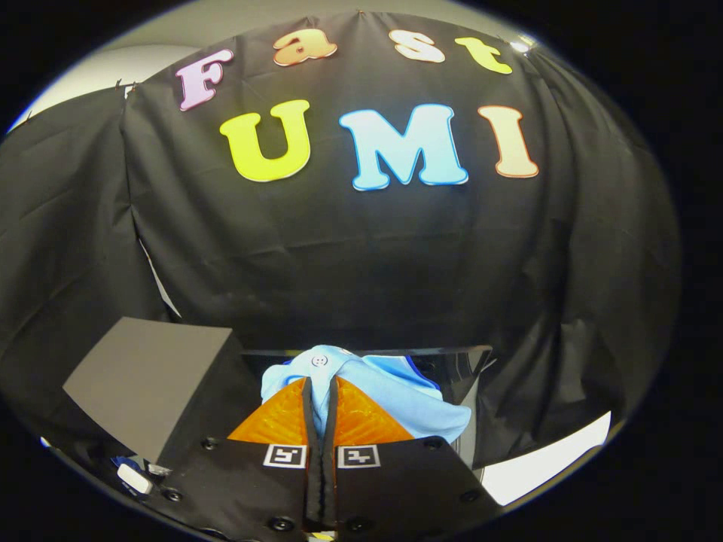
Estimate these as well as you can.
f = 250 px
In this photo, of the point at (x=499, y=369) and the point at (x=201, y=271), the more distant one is the point at (x=499, y=369).
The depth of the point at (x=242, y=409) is 339mm.
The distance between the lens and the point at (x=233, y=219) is 773mm.
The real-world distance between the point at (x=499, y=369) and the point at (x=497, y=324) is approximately 298mm.
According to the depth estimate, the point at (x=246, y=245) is 821mm from the camera.
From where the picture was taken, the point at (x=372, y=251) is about 822mm away.
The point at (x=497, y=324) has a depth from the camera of 942mm.
